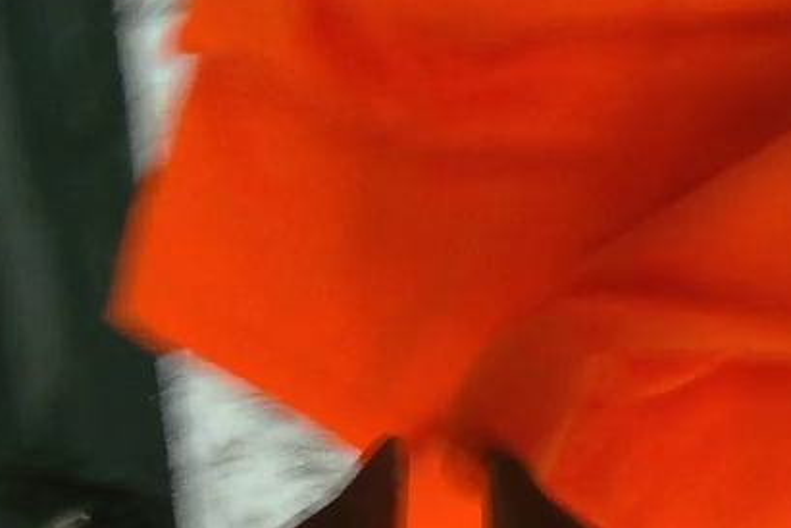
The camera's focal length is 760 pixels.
Q: Left or right of the claw is the orange cloth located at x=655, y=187? Format: JSON
A: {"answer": "right"}
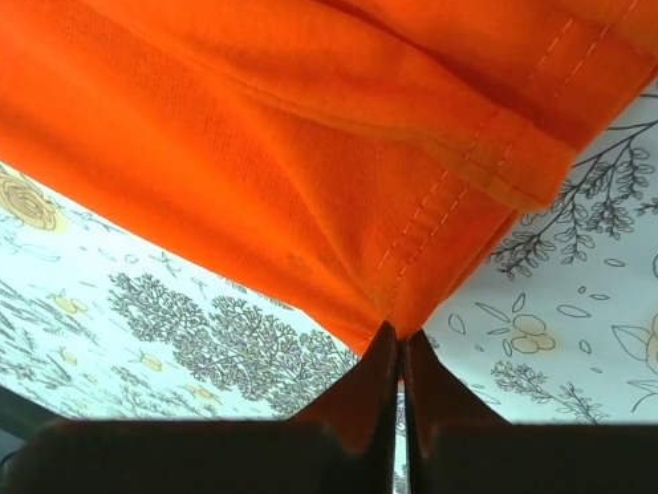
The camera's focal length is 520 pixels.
Q: Left or right of the claw is the orange cloth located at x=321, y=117? Format: JSON
A: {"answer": "left"}
